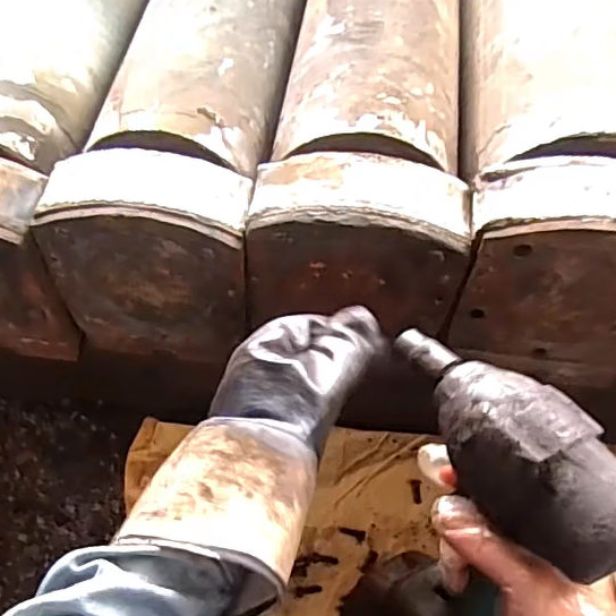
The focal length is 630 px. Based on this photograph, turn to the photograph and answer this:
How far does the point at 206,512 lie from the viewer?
30.0 centimetres

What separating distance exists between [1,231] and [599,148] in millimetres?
435

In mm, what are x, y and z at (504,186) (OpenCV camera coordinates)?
(138, -84, 474)

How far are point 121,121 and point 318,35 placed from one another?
0.20 meters

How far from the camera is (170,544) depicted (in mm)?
285

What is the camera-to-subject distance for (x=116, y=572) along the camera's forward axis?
0.915 ft

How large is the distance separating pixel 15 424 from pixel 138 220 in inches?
23.14

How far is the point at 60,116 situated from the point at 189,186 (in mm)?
173

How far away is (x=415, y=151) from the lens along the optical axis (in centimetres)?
49.1

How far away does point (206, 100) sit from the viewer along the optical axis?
52.9 centimetres

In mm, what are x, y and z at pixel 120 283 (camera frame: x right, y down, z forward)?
(-151, -18, 499)

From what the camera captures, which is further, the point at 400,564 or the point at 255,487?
the point at 400,564

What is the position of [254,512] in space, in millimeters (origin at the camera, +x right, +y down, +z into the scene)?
(-27, 101, 299)

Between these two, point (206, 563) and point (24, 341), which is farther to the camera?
point (24, 341)

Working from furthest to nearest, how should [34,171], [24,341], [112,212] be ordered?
[24,341], [34,171], [112,212]

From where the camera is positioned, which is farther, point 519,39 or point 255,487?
point 519,39

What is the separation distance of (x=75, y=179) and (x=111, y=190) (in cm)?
3.8

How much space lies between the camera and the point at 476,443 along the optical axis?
1.063 feet

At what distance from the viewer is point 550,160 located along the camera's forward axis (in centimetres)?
47.8

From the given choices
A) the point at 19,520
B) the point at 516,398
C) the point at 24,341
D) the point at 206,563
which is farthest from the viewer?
the point at 19,520

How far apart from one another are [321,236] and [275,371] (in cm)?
12.8

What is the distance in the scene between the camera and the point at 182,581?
0.29 meters

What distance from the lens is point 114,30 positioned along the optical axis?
25.54 inches
